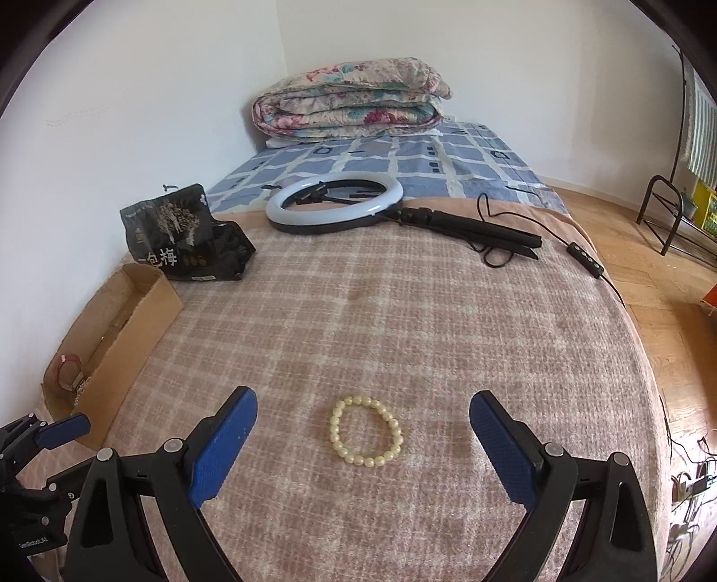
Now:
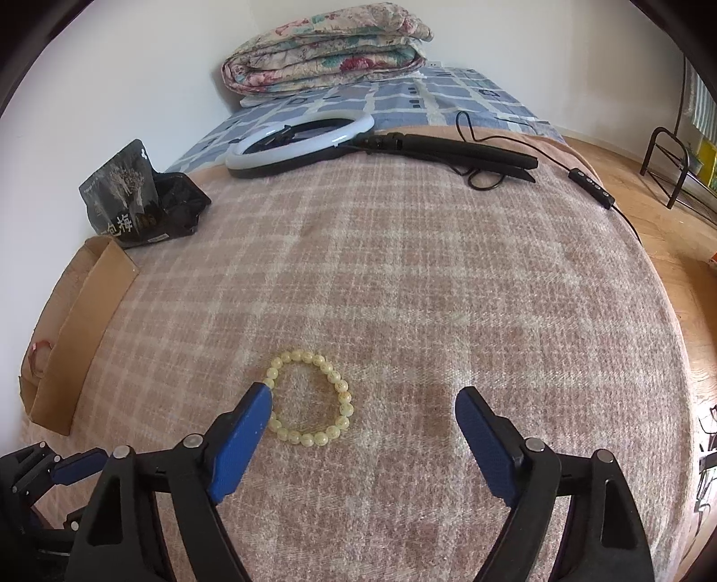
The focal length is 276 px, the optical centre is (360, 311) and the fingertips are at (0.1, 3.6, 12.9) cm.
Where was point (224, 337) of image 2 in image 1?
[289, 381]
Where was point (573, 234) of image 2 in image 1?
[565, 306]
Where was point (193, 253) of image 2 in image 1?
[245, 300]
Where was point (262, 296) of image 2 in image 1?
[323, 350]
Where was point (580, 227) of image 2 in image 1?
[572, 299]
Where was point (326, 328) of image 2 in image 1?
[379, 380]
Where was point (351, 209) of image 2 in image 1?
[391, 280]
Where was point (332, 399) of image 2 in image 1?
[386, 433]
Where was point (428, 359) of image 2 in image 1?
[455, 404]
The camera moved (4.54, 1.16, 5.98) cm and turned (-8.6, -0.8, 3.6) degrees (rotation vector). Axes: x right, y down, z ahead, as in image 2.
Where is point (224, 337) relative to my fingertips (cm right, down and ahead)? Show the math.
In image 1: (289, 381)
Lens distortion: too large to triangulate
Depth by eye: about 19.4 cm
Right of the camera: about -10.5 cm
Down from the camera: about 2.0 cm
From the fingertips = (right, down, depth) - fingertips = (-10.5, 2.0, 19.4) - (0.1, 3.6, 12.9) = (-10.6, -1.6, 6.5) cm
Would closing now pinch that exact spot? no
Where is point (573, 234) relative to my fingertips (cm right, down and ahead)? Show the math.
In image 1: (565, 306)
Lens distortion: too large to triangulate
Depth by eye: about 19.5 cm
Right of the camera: about 20.0 cm
Down from the camera: about -7.2 cm
From the fingertips = (right, down, depth) - fingertips = (20.0, -7.2, 19.5) - (0.1, 3.6, 12.9) = (19.9, -10.8, 6.6) cm
Would closing now pinch that exact spot? no
